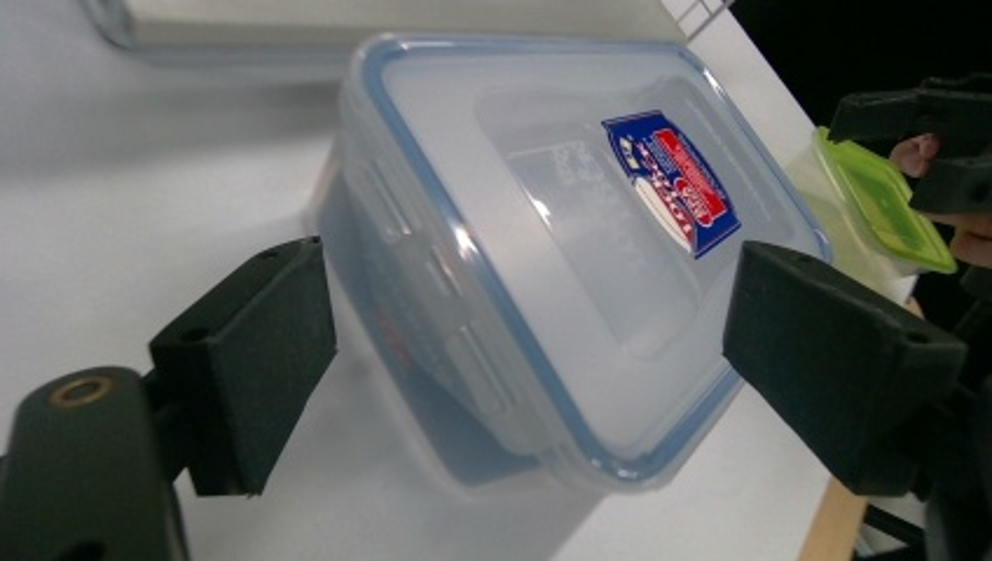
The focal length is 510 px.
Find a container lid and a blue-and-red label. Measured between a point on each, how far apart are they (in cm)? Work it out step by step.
Container lid: at (600, 178), depth ≈ 15.1 cm
Blue-and-red label: at (672, 178), depth ≈ 17.3 cm
Gap in the image plane ≈ 3.0 cm
Depth gap = 17.3 - 15.1 = 2.2 cm
Total distance = √(gap in the image plane² + depth gap²) = √(3.0² + 2.2²) = 3.7 cm
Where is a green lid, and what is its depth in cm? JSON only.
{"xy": [862, 171], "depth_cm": 40.9}
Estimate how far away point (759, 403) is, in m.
0.262
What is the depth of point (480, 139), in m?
0.131
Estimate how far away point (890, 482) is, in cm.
7.4
